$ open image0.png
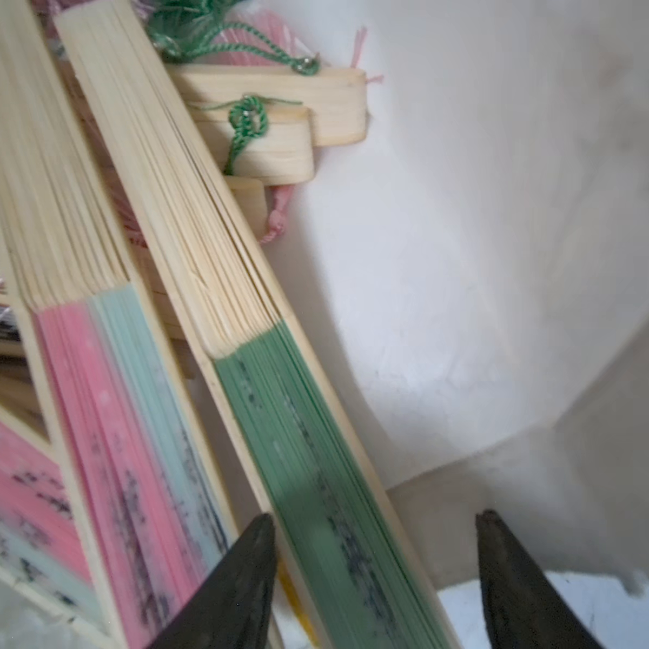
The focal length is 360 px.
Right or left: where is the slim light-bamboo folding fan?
Left.
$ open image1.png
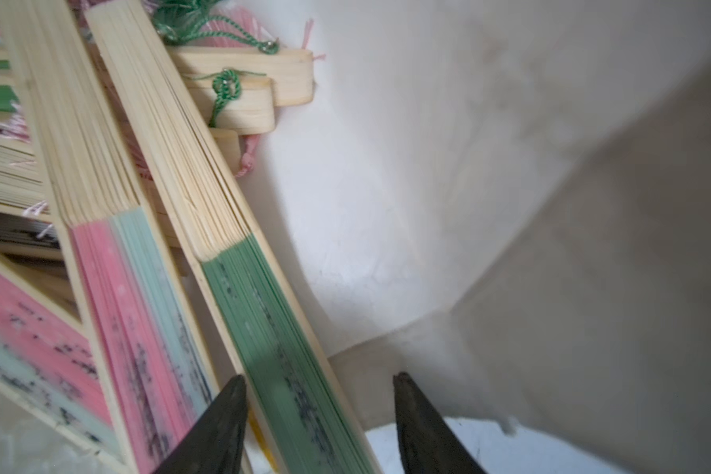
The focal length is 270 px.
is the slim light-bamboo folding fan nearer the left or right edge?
Left.
